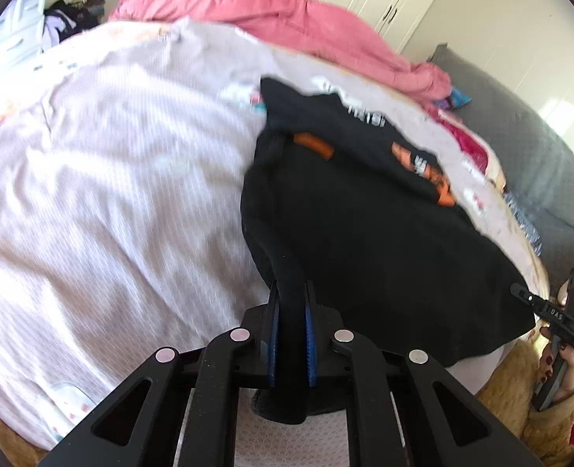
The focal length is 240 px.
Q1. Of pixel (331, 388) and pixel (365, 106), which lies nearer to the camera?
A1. pixel (331, 388)

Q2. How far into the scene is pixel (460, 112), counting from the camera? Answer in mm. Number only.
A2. 1262

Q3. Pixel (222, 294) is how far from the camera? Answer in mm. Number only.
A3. 134

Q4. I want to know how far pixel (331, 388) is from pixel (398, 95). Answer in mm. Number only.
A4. 1347

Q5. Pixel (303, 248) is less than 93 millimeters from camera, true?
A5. no

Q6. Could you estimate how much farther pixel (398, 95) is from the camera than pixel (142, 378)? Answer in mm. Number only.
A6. 957

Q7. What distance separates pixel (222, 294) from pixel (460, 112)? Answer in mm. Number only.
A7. 1961

